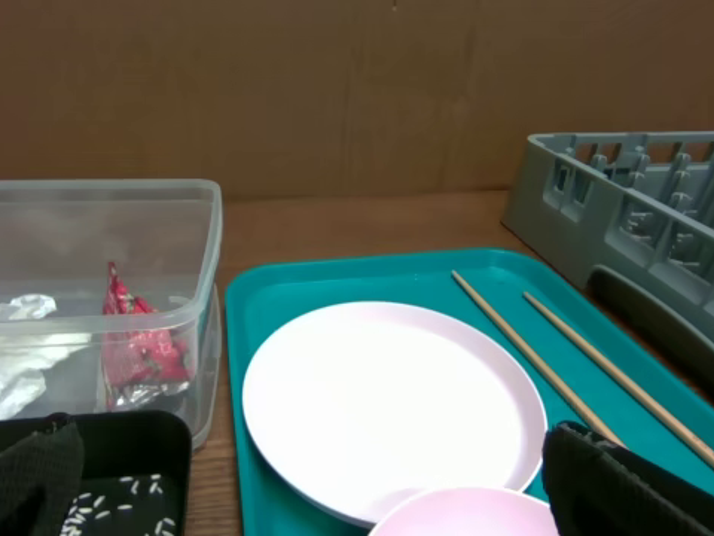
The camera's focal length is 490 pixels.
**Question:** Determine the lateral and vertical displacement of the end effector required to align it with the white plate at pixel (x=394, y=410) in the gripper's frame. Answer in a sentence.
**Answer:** Move 5.2 cm to the right and 14.6 cm down.

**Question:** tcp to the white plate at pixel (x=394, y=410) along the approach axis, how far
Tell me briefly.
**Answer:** The white plate at pixel (x=394, y=410): 16.9 cm.

